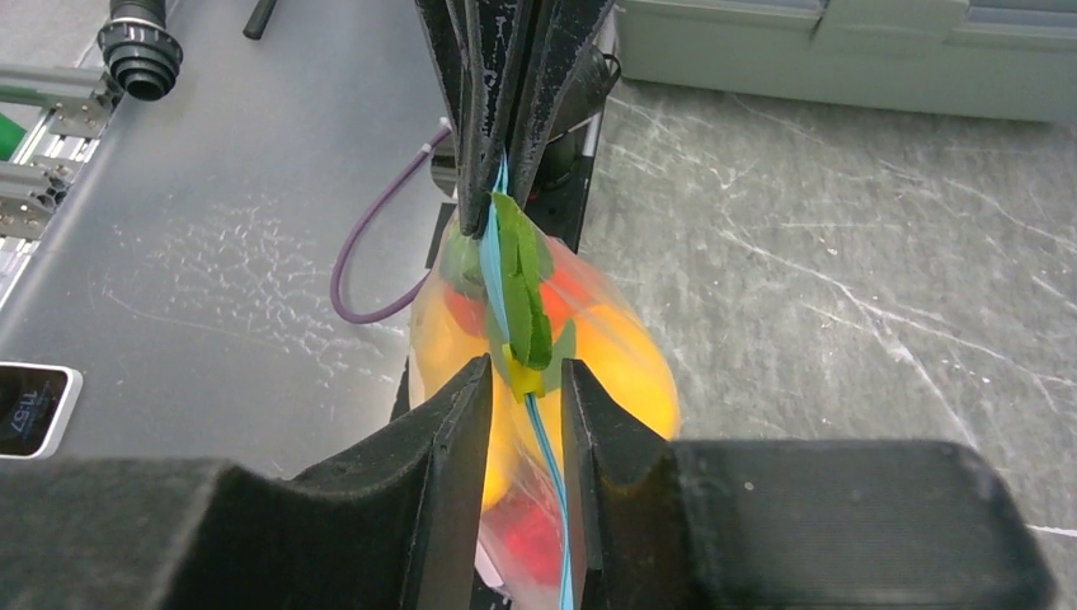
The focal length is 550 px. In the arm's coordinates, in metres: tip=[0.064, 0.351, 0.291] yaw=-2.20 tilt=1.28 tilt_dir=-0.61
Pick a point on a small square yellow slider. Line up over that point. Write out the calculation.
Small square yellow slider: pixel (525, 378)
Spot straight below the gripper: (527, 371)
Offset right in the picture ≈ -0.001 m
Offset up in the picture ≈ -0.001 m
Picture right, in the arm's axes = (cos(yaw), sin(yaw)) = (cos(-2.20), sin(-2.20)) = (-0.589, -0.808)
Picture up, in the arm's axes = (-sin(yaw), cos(yaw)) = (0.808, -0.589)
Move = offset right × picture right + offset up × picture up = -0.001 × (-0.589, -0.808) + (-0.001) × (0.808, -0.589) = (0.000, 0.001) m
Goal = tip + move = (0.064, 0.351) + (0.000, 0.001) = (0.064, 0.352) m
Length of the move = √(0.000² + 0.001²) = 0.001 m
Lined up already (within 0.02 m)? 0.001 < 0.02, so yes
